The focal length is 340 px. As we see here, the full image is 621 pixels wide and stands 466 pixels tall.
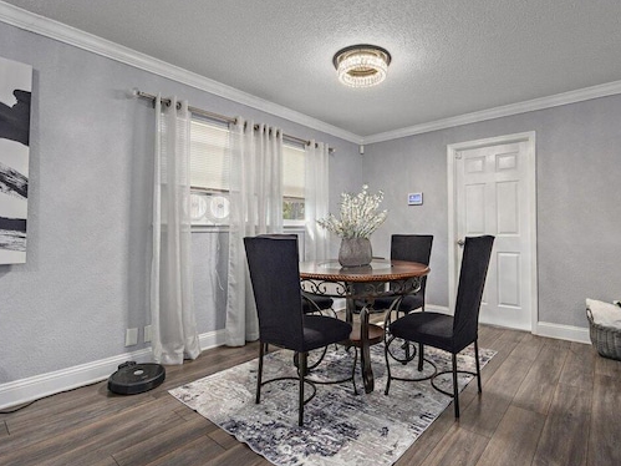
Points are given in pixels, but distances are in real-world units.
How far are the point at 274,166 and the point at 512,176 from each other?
2.62 meters

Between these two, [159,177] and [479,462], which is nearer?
[479,462]

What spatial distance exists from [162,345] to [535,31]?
3.63 meters

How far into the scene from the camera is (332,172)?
14.8 ft

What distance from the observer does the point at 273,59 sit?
2.78 metres

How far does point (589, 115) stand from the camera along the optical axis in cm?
305

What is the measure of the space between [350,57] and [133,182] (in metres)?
1.91

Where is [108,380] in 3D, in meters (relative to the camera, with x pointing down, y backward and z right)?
(1.02, -2.49, -1.38)

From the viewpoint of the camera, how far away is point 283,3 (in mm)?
2103

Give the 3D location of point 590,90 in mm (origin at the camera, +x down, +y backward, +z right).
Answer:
(-1362, -3001, 2675)

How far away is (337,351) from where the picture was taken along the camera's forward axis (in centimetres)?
304

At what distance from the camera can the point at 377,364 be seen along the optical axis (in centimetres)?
271

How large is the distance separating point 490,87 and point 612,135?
121 centimetres

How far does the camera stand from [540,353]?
9.26 feet

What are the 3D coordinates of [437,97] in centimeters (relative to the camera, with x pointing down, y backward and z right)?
(-139, -340, 132)

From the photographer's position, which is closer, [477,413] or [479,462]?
[479,462]

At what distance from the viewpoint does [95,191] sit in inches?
103

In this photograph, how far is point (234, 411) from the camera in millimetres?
2074

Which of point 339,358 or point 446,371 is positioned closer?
point 446,371

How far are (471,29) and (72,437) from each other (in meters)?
3.40

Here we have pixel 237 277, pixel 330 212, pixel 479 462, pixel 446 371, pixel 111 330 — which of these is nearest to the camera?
pixel 479 462

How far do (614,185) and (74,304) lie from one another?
458cm

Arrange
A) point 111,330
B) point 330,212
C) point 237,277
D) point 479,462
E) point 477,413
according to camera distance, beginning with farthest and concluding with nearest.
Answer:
1. point 330,212
2. point 237,277
3. point 111,330
4. point 477,413
5. point 479,462
